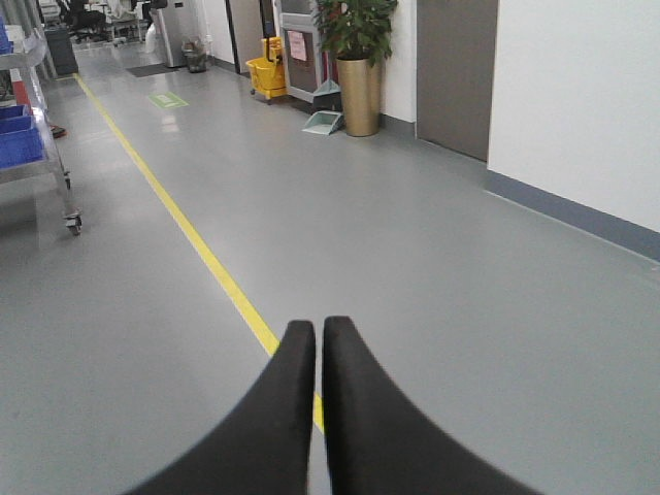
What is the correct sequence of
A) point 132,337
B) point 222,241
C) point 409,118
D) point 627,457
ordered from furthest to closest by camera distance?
1. point 409,118
2. point 222,241
3. point 132,337
4. point 627,457

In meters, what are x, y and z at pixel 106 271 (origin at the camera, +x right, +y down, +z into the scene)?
(-0.905, 0.199, 2.190)

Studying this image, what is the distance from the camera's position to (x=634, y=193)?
1.955 meters

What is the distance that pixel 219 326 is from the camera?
5.870ft

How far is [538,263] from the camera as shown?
67.15 inches

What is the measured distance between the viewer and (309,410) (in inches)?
3.79

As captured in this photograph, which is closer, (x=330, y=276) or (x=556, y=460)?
(x=556, y=460)

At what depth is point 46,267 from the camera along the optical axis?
2.271 metres

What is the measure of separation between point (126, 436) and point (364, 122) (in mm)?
2686

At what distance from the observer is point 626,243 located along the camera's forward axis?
1.723 metres

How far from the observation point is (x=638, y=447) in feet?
3.524

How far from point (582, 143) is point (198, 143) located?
2.574 m

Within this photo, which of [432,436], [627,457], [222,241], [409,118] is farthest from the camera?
[409,118]

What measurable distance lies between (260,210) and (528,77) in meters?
1.390

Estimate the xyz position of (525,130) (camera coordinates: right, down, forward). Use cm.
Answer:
(93.4, -42.8, 232.1)

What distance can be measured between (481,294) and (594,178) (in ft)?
2.938

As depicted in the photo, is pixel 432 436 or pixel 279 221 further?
pixel 279 221

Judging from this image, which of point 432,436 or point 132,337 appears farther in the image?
point 132,337

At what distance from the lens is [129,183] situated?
3126mm

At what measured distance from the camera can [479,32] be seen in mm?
2719

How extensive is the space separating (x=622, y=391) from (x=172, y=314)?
1416mm

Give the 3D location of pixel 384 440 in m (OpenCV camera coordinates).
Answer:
(0.009, 0.030, 0.071)

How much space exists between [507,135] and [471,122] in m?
0.577
